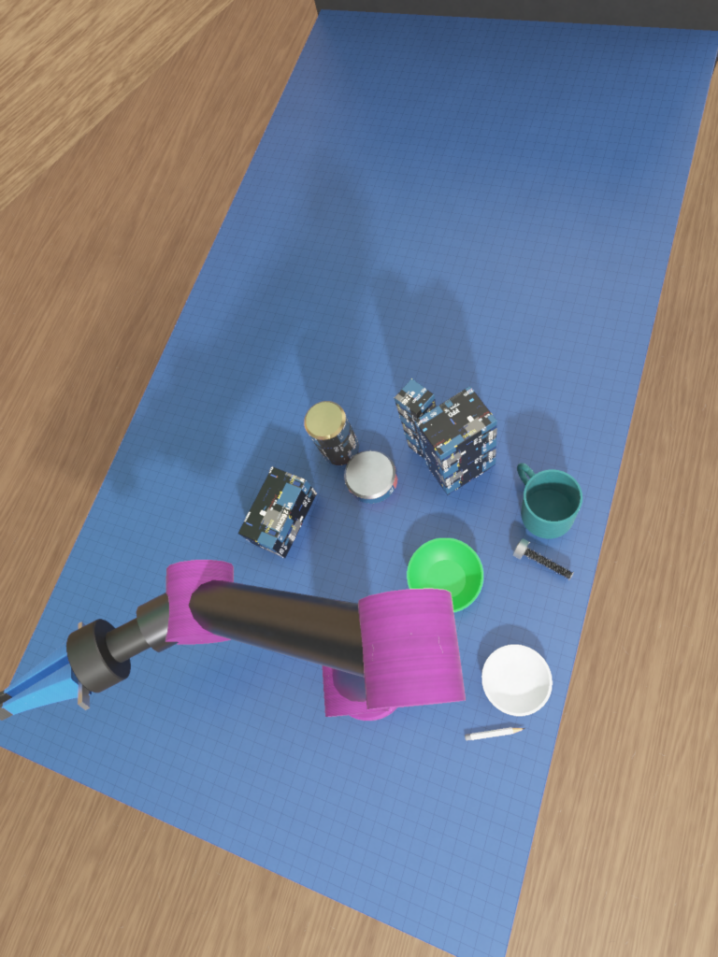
How far back from the lens is the can located at (370, 477)? [mm] 1049 millimetres
Could you estimate how far pixel (16, 249) is from the camera? [mm] 2413 millimetres
Next: pixel (359, 689) or the bowl located at (447, 570), which is closer to the camera? Pixel (359, 689)
From the camera's point of view, is pixel (649, 668) or pixel (538, 483) farther away? Pixel (649, 668)
Is the distance from the camera to pixel (149, 178) smaller than the distance from the camera to pixel (426, 582)? Write 1 for yes and 0 for no. 0
How far away from the viewer does the box located at (278, 512) sit? [mm] 1017 millimetres
